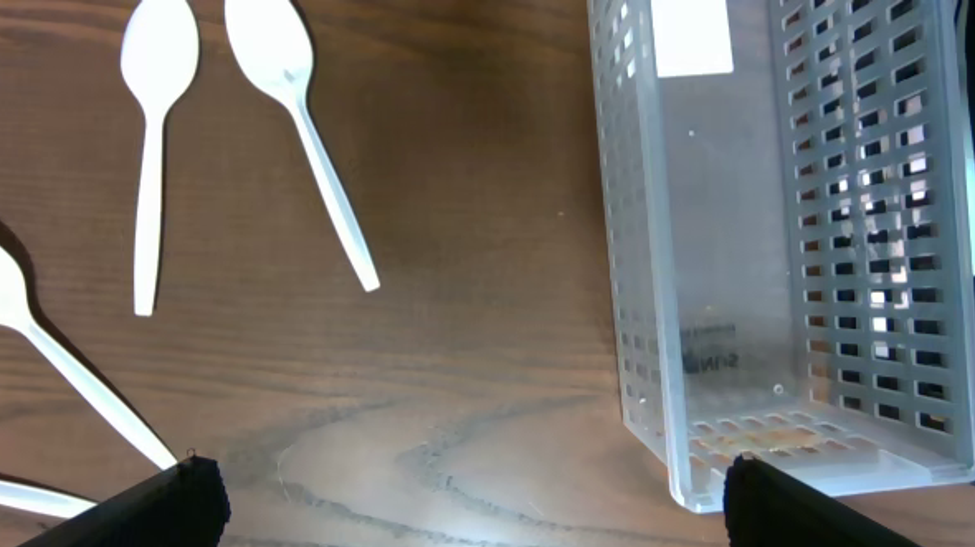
the white utensil handle located at (98, 395) side relative to gripper (left/right) - left
the white basket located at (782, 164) side relative to gripper (left/right) - right
the white spoon located at (263, 23) side relative to gripper (left/right) - left
the white spoon located at (263, 23) up/down from approach axis (gripper frame) - 7.9 cm up
gripper advance needed to reach the white basket - 23.2 cm
